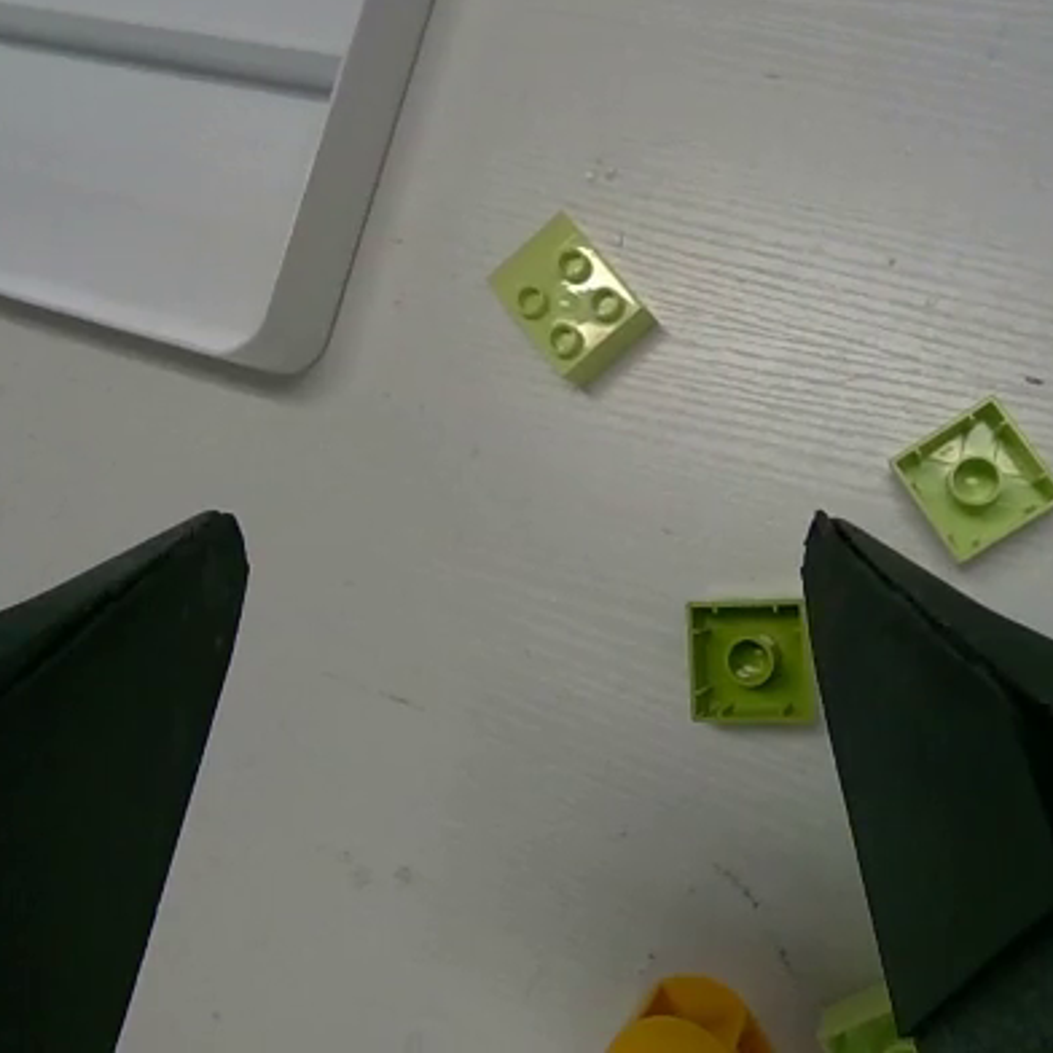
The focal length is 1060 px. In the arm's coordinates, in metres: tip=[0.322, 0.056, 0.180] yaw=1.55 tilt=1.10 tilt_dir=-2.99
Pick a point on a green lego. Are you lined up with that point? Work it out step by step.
Green lego: pixel (976, 476)
Spot straight below the gripper: (720, 585)
Gap right in the image ≈ 0.070 m
Gap up in the image ≈ 0.027 m
Image right, in the arm's axes = (cos(yaw), sin(yaw)) = (cos(1.55), sin(1.55)) = (0.021, 1.000)
Image up, in the arm's axes = (-sin(yaw), cos(yaw)) = (-1.000, 0.021)
Move = gap right * image right + gap up * image up = 0.070 * (0.021, 1.000) + 0.027 * (-1.000, 0.021) = (-0.026, 0.071) m
Target = tip + move = (0.322, 0.056) + (-0.026, 0.071) = (0.296, 0.127) m
Distance to move = sqrt((-0.026)^2 + 0.071^2) = 0.076 m
Lined up (within 0.02 m)? 0.076 >= 0.02, so no
